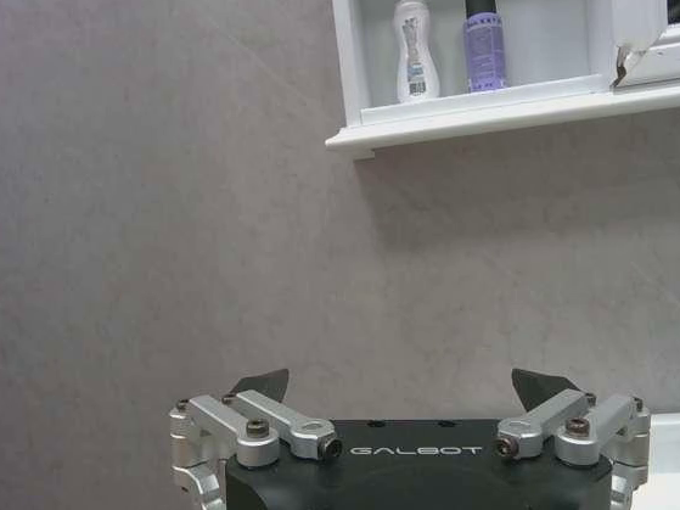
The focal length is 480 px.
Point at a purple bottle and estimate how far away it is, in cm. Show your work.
Position in the image: (484, 37)
Endpoints: (464, 40), (502, 38)
Size in pixels = sqrt((502 - 464)^2 + (40 - 38)^2) = 38 px
True size: about 4.2 cm
Depth = focal length * true size / size in pixels = 480 * 4.2 / 38 = 53.1 cm
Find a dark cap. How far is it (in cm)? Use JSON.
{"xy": [481, 0], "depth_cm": 53.6}
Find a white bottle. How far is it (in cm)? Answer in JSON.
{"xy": [416, 78], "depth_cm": 54.9}
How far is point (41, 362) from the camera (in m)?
0.778
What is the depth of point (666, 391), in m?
0.610
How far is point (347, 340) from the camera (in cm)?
67.7
